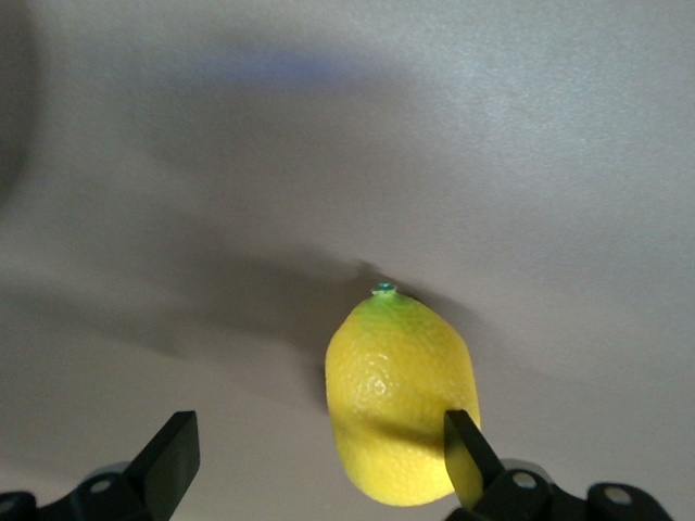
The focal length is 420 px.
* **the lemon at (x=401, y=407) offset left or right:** 28 mm right
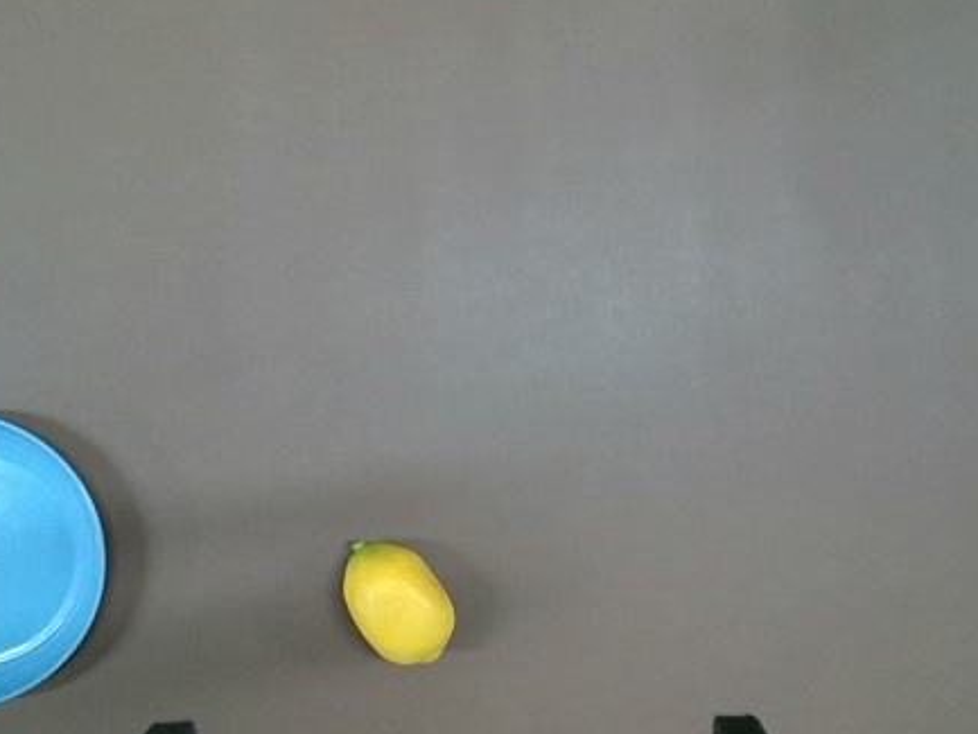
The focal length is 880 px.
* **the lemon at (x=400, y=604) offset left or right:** 59 mm left
